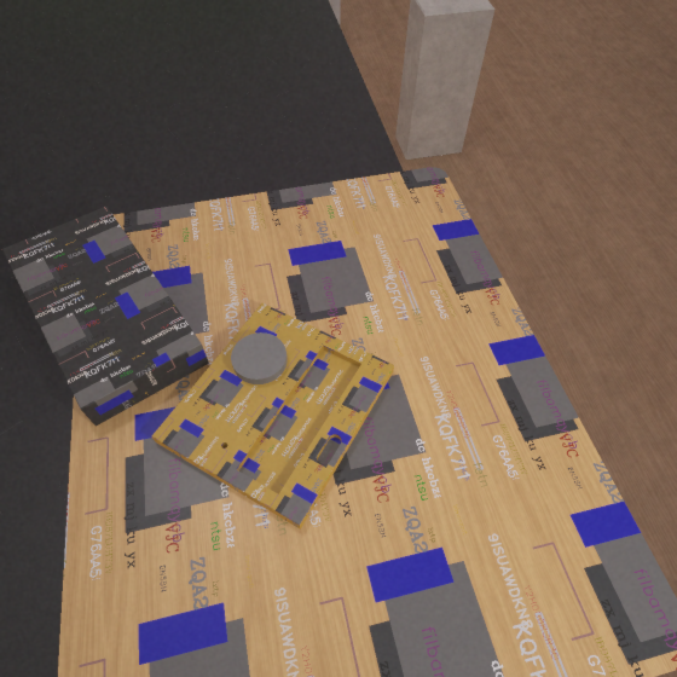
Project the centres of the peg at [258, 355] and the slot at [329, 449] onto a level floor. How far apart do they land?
around 0.108 meters
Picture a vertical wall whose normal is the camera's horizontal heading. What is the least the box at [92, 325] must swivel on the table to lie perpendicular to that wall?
around 36 deg
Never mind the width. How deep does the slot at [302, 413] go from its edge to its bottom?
around 0.008 meters
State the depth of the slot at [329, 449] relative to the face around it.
around 0.007 meters
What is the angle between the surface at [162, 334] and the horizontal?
around 0 deg
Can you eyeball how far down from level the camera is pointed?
around 56 deg
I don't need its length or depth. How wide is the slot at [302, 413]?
around 0.041 meters
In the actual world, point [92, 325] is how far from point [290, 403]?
around 0.196 meters
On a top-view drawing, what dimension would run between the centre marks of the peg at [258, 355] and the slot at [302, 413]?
around 0.068 meters
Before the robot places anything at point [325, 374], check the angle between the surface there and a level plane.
around 0 deg
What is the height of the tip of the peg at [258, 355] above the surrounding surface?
around 0.009 meters
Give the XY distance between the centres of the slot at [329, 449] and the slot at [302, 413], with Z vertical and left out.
around 0.041 meters
